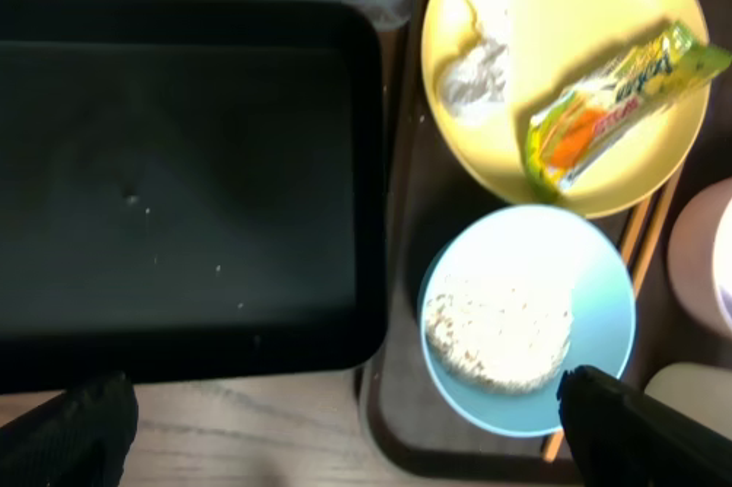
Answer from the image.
> In a horizontally mirrored copy of this shot, the rice sits on which side of the snack wrapper, right or left?
right
> In a mirrored copy of the camera image, which side of the rice would the snack wrapper appear on: right or left?
left
> In a top-to-bottom list of what's in the photo, would the snack wrapper be placed ahead of the rice?
yes
